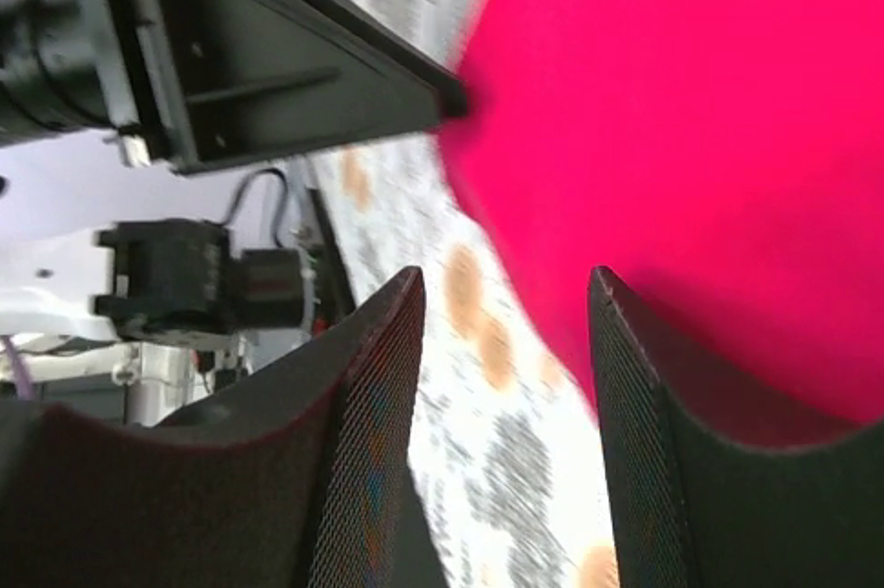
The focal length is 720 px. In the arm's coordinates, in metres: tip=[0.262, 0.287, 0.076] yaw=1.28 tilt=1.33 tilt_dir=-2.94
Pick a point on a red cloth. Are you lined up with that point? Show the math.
Red cloth: at (779, 59)
Going straight down, the gripper lands at: (646, 284)
Gap right in the image ≈ 0.040 m
Gap up in the image ≈ 0.042 m
Image right, in the arm's axes = (cos(yaw), sin(yaw)) = (cos(1.28), sin(1.28)) = (0.287, 0.958)
Image up, in the arm's axes = (-sin(yaw), cos(yaw)) = (-0.958, 0.287)
Move = gap right × image right + gap up × image up = 0.040 × (0.287, 0.958) + 0.042 × (-0.958, 0.287) = (-0.029, 0.050) m
Target = tip + move = (0.262, 0.287) + (-0.029, 0.050) = (0.233, 0.337) m
Length of the move = √((-0.029)² + 0.050²) = 0.058 m
Lined up (within 0.02 m)? 0.058 ≥ 0.02, so no
